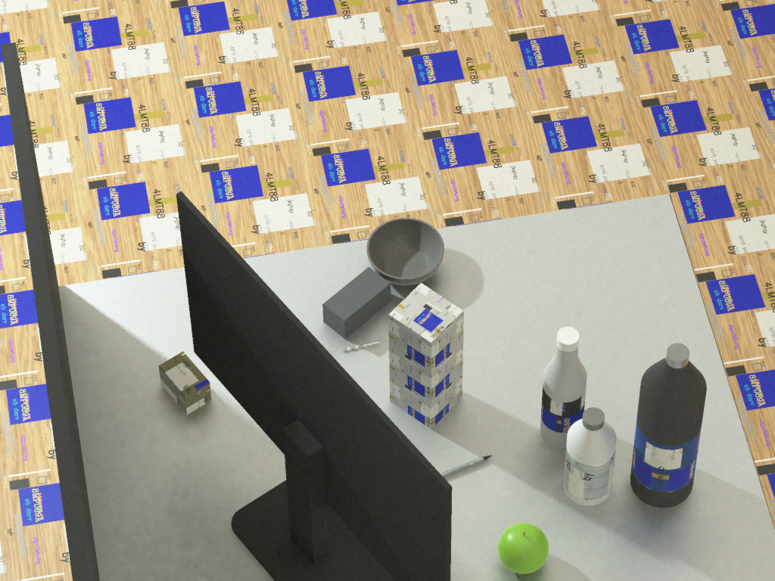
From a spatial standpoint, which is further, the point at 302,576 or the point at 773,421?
the point at 773,421

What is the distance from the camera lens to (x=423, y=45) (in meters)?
5.37

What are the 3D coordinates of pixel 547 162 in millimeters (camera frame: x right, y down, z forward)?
(300, -241, 5190)

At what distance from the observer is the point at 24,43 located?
17.660 ft

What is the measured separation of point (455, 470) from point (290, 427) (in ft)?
1.21

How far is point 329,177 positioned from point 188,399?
4.309 feet

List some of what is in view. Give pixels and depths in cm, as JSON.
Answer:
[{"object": "bottle", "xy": [667, 430], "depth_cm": 369.5}, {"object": "box", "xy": [426, 355], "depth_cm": 379.5}]

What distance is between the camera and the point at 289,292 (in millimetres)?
4080

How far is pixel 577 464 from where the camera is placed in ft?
12.40

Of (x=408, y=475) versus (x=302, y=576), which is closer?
(x=408, y=475)

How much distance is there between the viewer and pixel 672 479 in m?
3.79

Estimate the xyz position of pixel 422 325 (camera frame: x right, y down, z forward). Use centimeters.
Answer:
(4.8, 4.8, 377.9)

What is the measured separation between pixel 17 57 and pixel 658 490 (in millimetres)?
1054

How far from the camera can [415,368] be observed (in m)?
3.84

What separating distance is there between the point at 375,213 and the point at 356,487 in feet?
5.30

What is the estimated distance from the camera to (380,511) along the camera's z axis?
3526 mm

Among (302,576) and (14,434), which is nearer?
(302,576)

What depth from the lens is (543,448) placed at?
390.9 centimetres
